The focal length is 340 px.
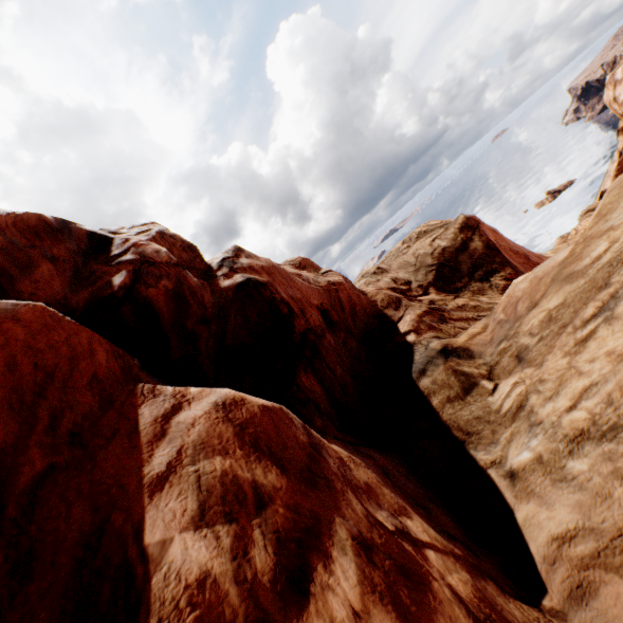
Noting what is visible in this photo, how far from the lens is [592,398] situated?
5.01 m

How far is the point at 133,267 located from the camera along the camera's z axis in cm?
754

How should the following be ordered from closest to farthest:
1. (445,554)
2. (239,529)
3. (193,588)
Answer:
(193,588), (239,529), (445,554)

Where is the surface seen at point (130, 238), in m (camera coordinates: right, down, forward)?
(-4.86, -1.95, 9.14)

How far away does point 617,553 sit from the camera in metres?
3.83

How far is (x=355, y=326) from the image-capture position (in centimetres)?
1296

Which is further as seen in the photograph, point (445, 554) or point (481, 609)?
point (445, 554)

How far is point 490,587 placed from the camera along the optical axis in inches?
162

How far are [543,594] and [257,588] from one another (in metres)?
4.24

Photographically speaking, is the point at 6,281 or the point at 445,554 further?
the point at 6,281

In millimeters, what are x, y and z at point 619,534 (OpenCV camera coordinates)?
(3602, 2616, 3899)

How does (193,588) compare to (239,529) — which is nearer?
(193,588)

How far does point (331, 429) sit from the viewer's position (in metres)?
7.44

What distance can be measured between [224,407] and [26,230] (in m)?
5.65

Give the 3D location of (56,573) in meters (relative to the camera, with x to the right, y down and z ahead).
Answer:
(-2.11, 2.18, 2.73)

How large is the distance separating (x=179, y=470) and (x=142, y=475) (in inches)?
15.2

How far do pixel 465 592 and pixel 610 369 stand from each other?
3793mm

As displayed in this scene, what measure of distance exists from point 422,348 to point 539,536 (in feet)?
20.0

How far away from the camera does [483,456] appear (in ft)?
21.3

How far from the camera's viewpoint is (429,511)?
5515mm

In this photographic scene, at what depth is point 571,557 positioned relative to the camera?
13.9 ft

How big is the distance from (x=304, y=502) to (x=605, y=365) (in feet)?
16.1

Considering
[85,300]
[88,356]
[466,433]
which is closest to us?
[88,356]
